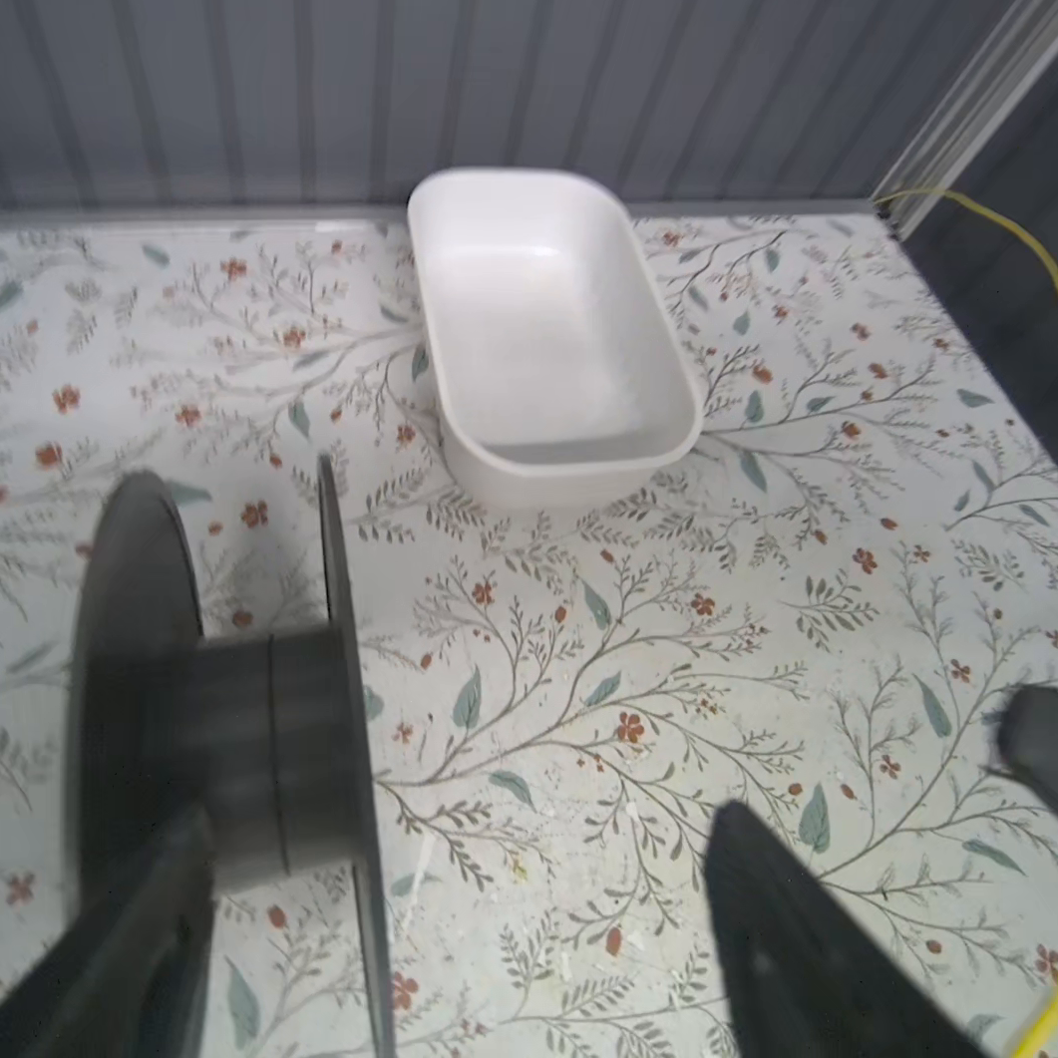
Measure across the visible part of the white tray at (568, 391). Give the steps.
Physical size ≈ 16.5 cm
Opposite edges: (429, 352), (666, 315)
Size in pixels = √((666 − 429)² + (352 − 315)²) = 240 px
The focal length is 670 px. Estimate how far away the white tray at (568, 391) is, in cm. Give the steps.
Depth = focal length × physical size ÷ size in pixels = 670 × 16.5 ÷ 240 = 46.1 cm
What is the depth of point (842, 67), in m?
0.573
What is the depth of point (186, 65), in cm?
46.5
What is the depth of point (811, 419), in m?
0.510
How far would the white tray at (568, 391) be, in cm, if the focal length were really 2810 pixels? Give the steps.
Depth = focal length × physical size ÷ size in pixels = 2810 × 16.5 ÷ 240 = 193.2 cm
